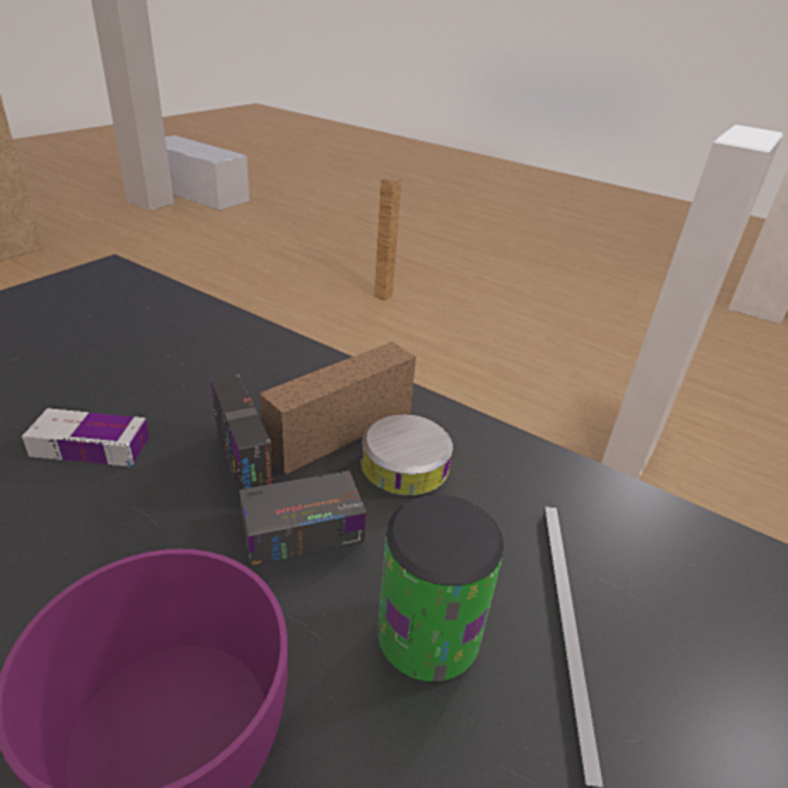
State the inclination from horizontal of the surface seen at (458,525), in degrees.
0
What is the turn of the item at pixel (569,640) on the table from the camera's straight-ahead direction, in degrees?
3
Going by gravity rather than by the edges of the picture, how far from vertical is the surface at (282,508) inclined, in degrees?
90
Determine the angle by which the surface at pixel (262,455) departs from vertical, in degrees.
0
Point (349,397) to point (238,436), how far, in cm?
11.9
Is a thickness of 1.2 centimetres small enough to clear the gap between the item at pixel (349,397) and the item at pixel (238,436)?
no
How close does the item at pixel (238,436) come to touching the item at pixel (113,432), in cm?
6.4
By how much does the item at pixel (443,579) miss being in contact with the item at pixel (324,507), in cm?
6.2
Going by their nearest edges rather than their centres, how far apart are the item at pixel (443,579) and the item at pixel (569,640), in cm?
6.0
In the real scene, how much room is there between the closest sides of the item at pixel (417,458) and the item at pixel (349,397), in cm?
1.8
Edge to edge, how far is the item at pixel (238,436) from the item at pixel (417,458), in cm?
8.7
